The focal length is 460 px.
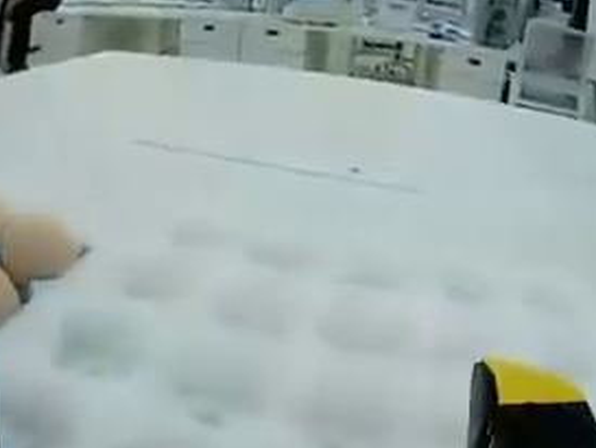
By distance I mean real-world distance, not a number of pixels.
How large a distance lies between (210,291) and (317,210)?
0.600ft

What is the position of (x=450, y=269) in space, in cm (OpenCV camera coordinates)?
(11.4, 3.6, 33.1)

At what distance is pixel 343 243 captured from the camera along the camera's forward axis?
35.4cm

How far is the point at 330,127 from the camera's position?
0.640 m

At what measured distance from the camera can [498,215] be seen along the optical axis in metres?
0.427

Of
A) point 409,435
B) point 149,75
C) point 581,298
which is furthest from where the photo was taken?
point 149,75

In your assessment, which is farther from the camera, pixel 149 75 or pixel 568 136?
pixel 149 75

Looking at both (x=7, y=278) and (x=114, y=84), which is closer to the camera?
(x=7, y=278)

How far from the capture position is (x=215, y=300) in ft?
0.740

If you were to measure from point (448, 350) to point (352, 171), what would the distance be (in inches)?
11.31

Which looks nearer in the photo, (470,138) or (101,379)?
(101,379)

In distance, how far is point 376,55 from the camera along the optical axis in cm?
265.8

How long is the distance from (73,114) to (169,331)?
503 mm

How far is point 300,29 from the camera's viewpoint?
257.6 cm

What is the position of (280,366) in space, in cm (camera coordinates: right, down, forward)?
(-0.6, 6.2, 19.4)

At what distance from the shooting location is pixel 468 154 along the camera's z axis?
1.979 ft

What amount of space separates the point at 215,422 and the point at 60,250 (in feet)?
0.387

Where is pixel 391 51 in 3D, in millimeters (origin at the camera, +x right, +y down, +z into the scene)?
(599, -1033, 2649)

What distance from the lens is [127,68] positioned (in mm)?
945

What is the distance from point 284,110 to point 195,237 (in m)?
0.420

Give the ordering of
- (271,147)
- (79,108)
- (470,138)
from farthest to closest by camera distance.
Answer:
1. (470,138)
2. (79,108)
3. (271,147)

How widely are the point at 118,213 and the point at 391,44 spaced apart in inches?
103.52

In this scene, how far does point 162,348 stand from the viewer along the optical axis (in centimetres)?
19.8
